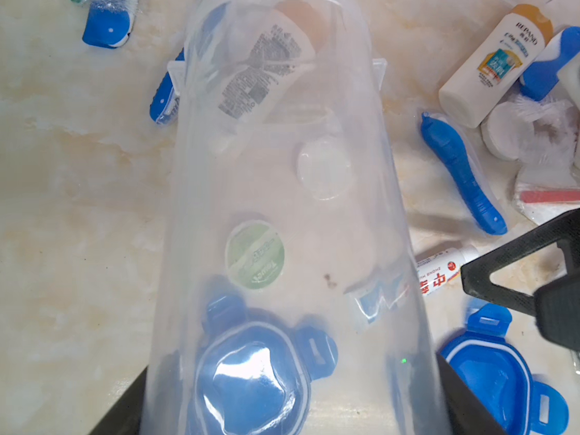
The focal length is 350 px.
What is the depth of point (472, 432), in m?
0.068
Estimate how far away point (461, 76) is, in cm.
27.9
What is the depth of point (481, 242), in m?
0.282
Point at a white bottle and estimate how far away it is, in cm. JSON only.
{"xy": [485, 76], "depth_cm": 27.6}
